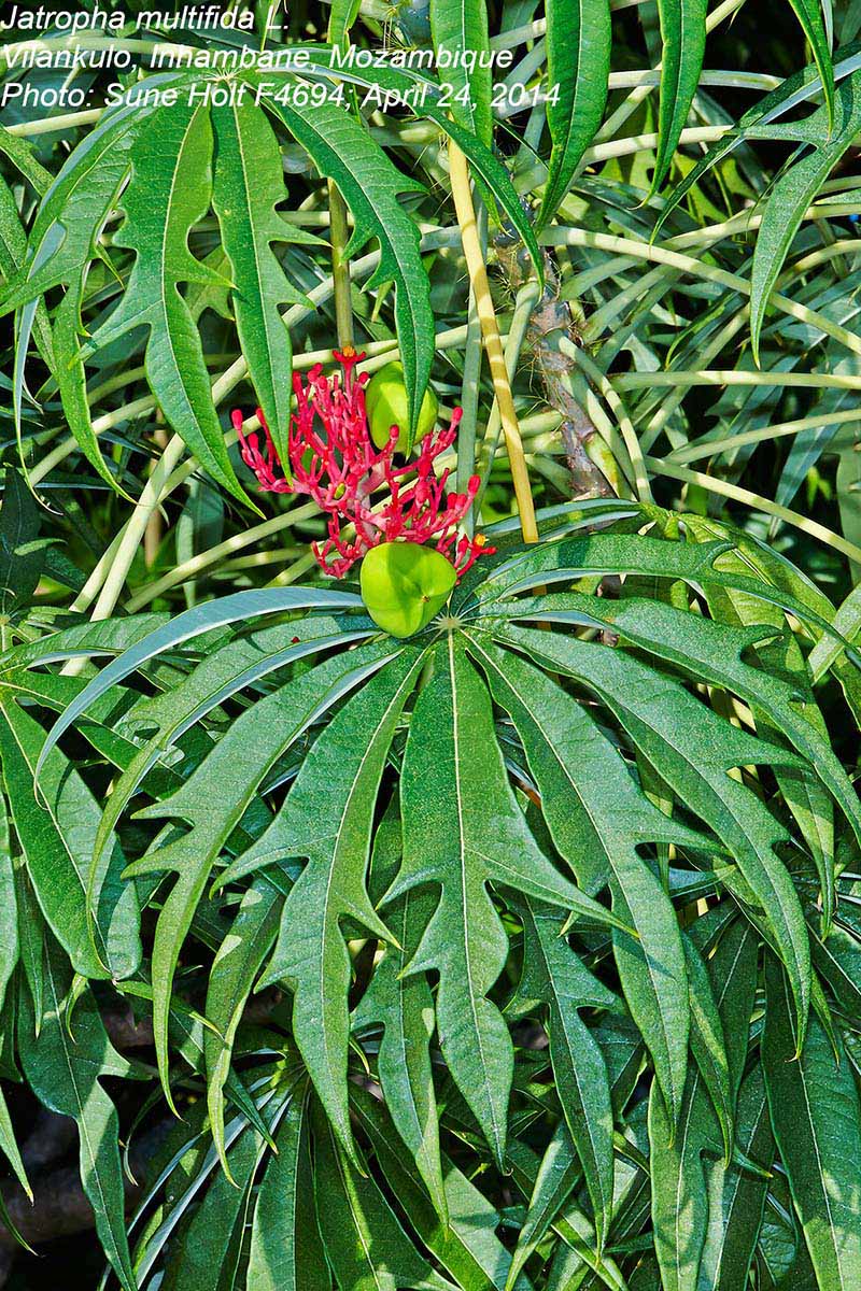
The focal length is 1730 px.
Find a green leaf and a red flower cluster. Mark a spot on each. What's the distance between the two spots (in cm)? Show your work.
Green leaf: at (461, 867), depth ≈ 46.3 cm
Red flower cluster: at (361, 473), depth ≈ 51.2 cm
Offset across the image ≈ 11.4 cm
Depth offset = 51.2 - 46.3 = 4.9 cm
Distance = √(offset across the image² + depth offset²) = √(11.4² + 4.9²) = 12.4 cm
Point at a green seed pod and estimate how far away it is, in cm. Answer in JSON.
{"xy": [405, 586], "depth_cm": 49.1}
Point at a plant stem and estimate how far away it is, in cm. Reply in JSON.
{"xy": [491, 337], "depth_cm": 54.2}
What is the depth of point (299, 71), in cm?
48.7
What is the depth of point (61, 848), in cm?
50.4
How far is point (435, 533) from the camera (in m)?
0.516
